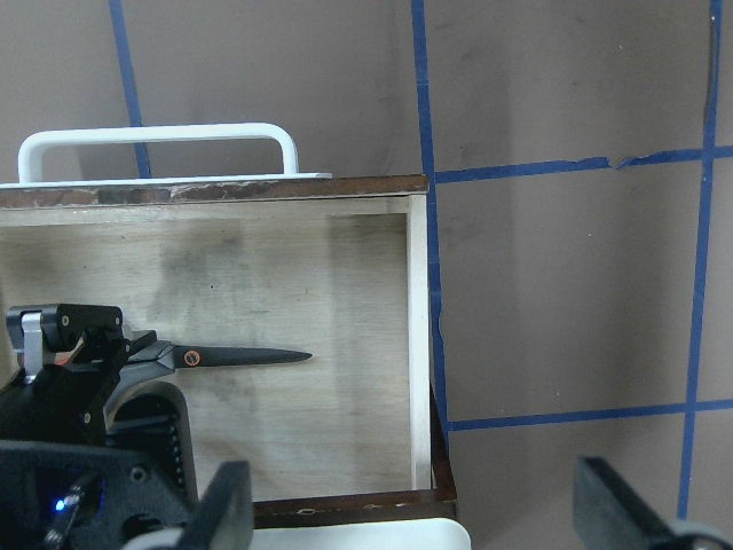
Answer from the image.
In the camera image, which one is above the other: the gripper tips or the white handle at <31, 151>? In the camera image, the white handle at <31, 151> is above the gripper tips.
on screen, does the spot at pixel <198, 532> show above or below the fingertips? The spot at pixel <198, 532> appears below the fingertips in the camera image.
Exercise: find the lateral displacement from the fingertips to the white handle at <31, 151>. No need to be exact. I need to move sideways to line up with the white handle at <31, 151>, and the move is 22 cm left.
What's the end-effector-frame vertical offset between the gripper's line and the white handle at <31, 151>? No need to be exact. For the arm to point straight at the white handle at <31, 151>, its up/down shift in the gripper's own frame is 12 cm up.
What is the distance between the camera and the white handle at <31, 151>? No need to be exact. The estimated depth of the white handle at <31, 151> from the camera is 32 cm.
